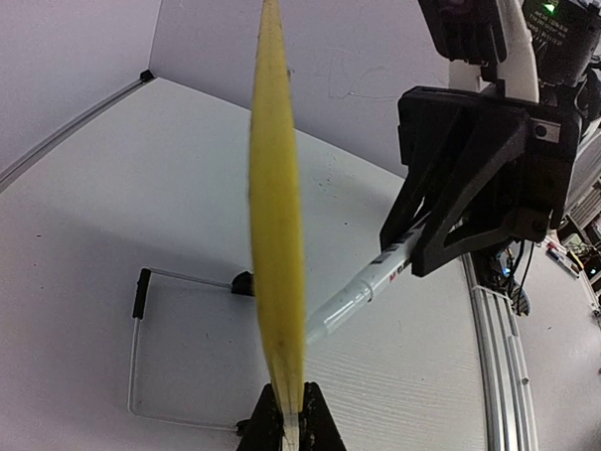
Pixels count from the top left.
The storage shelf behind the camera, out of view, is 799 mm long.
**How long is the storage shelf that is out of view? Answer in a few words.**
799 mm long

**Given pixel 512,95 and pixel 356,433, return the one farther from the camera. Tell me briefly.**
That's pixel 356,433.

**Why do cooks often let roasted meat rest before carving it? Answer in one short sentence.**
Resting helps the meat keep its juices when it is cut.

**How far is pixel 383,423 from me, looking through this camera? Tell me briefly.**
Roughly 316 millimetres from the viewpoint.

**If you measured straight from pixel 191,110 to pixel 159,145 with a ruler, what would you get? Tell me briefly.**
Just about 138 millimetres.

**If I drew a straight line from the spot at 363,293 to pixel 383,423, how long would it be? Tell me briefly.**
I'd say 294 millimetres.

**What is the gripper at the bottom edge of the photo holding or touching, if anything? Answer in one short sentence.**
It is holding a long yellow object with a pale lower end.

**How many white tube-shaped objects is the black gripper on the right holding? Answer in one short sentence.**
It is holding one white tube-shaped object.

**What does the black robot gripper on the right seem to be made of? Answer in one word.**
Plastic

